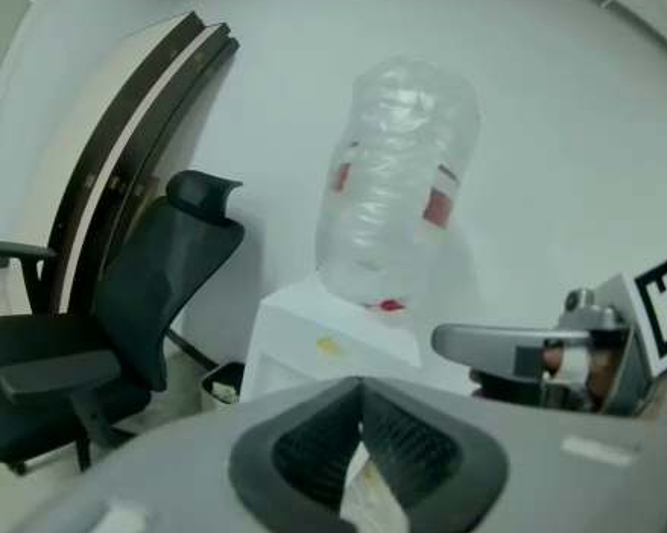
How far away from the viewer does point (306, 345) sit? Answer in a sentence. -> The depth of point (306, 345) is 35.4 cm.
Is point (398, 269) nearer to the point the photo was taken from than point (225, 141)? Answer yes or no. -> yes
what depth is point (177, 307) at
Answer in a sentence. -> Along the camera's viewing axis, point (177, 307) is 55.2 cm out.
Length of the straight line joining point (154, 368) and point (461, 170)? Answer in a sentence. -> As the crow flies, point (154, 368) to point (461, 170) is 87.4 cm.
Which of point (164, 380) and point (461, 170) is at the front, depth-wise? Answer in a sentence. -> Looking at point (164, 380) and point (461, 170), what sits nearer the lens is point (461, 170).
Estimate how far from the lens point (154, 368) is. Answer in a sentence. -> By my estimate, point (154, 368) is 52.4 cm from the camera.
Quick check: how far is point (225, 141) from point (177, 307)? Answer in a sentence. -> The Euclidean distance from point (225, 141) to point (177, 307) measures 75.5 cm.
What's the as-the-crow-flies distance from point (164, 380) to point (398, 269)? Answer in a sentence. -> The distance of point (164, 380) from point (398, 269) is about 70.8 cm.
